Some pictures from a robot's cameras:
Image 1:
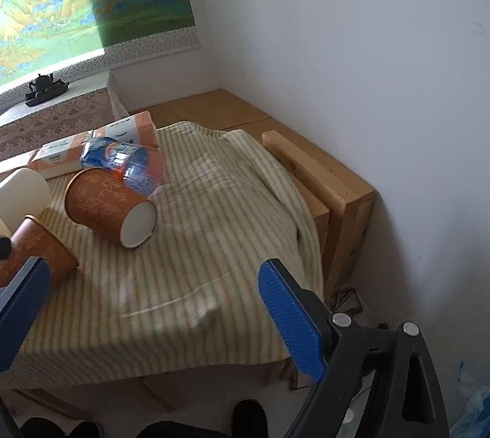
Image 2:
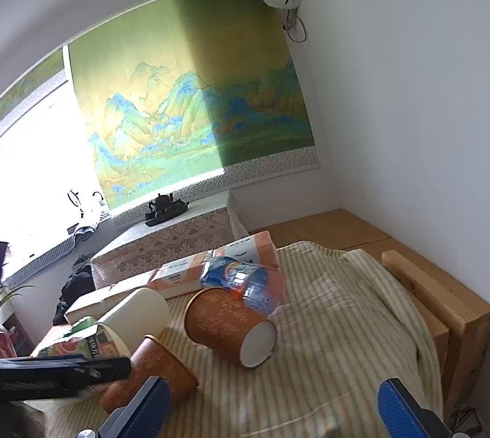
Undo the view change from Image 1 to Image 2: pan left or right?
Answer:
right
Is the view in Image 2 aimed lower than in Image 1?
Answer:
no
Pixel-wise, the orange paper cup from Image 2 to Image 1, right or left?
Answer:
left
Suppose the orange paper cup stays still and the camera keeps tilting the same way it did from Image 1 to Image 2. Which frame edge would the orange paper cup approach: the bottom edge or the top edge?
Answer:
the bottom edge
